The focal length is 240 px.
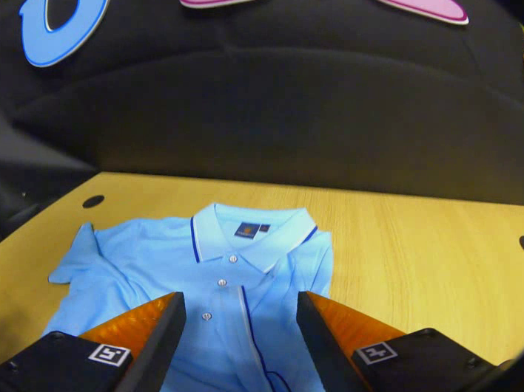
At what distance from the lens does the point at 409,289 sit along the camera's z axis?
0.200 meters

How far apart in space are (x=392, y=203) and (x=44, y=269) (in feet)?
1.767

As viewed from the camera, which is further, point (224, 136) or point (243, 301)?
point (224, 136)

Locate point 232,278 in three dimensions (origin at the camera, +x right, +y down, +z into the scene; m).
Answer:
(-0.031, 0.101, 0.244)

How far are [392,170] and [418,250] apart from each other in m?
0.144

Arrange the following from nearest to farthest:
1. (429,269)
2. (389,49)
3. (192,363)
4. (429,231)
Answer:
(192,363) < (389,49) < (429,269) < (429,231)

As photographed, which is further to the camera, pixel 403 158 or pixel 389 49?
pixel 403 158

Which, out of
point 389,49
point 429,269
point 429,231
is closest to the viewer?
point 389,49

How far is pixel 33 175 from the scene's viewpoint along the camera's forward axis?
428 millimetres

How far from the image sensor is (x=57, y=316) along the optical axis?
0.514 feet

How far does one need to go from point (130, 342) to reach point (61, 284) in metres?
0.242

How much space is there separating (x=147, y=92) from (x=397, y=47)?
1.146 ft

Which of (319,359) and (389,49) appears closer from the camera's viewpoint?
(319,359)

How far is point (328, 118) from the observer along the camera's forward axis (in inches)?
11.34

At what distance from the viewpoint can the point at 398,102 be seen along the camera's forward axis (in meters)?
0.242

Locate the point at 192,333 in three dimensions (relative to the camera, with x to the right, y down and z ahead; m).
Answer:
(-0.059, 0.143, 0.177)

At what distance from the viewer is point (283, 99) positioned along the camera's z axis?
28.0 cm

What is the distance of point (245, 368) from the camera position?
0.459ft

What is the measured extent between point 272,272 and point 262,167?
0.205 meters

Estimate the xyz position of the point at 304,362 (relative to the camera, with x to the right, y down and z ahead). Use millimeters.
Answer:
(39, 151, 145)

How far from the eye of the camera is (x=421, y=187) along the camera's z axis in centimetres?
33.0

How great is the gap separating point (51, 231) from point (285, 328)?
0.419 meters

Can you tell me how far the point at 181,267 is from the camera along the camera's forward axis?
25.7cm
